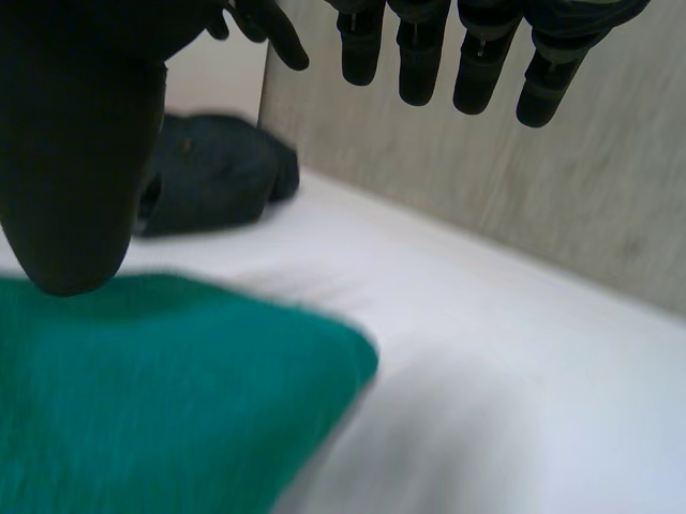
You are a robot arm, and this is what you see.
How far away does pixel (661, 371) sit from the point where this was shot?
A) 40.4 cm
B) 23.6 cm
A
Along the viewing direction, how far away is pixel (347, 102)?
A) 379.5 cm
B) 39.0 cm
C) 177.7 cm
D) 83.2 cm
D
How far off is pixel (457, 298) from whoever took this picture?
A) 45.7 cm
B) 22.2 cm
A
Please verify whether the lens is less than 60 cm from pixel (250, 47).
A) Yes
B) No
B
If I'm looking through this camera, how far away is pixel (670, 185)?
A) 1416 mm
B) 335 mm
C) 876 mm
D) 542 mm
D
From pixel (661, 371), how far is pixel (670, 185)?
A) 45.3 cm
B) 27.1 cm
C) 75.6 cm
B
